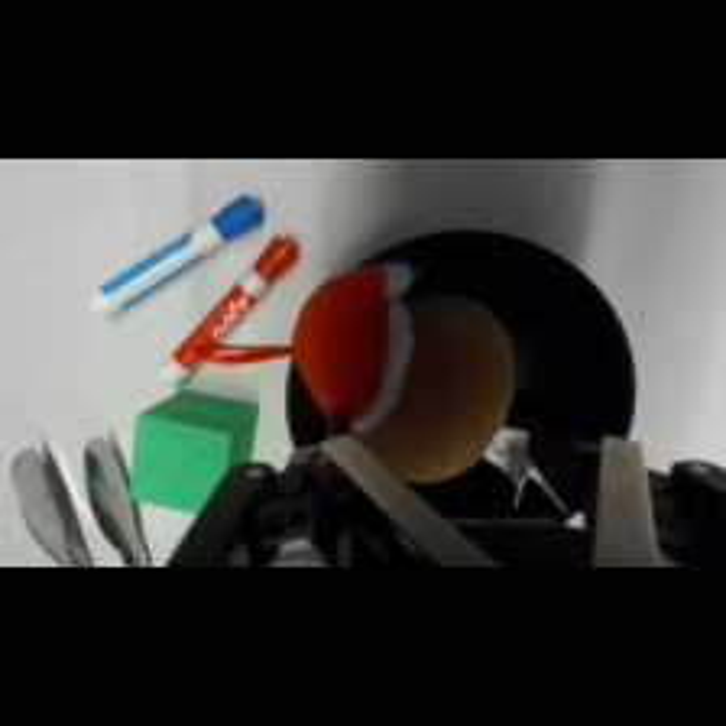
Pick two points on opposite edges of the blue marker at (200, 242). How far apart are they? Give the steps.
Actual size ≈ 12.5 cm
Edge pixels: (95, 310), (261, 203)
Apparent size = √((261 - 95)² + (310 - 203)²) = 197 px
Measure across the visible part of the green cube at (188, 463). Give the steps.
Actual size ≈ 7.4 cm
Edge pixels: (179, 511), (203, 394)
Apparent size = √((203 - 179)² + (511 - 394)²) = 119 px
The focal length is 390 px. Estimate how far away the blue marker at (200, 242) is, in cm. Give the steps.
Depth = focal length × actual size / apparent size = 390 × 12.5 / 197 = 24.7 cm
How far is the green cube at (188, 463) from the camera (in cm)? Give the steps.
Depth = focal length × actual size / apparent size = 390 × 7.4 / 119 = 24.3 cm
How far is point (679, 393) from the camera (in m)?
0.258
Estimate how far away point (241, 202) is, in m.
0.232
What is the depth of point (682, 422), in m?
0.261
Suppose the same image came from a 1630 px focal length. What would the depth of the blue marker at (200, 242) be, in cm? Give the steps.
Depth = focal length × actual size / apparent size = 1630 × 12.5 / 197 = 103.4 cm
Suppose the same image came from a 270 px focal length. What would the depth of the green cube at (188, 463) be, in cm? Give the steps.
Depth = focal length × actual size / apparent size = 270 × 7.4 / 119 = 16.8 cm
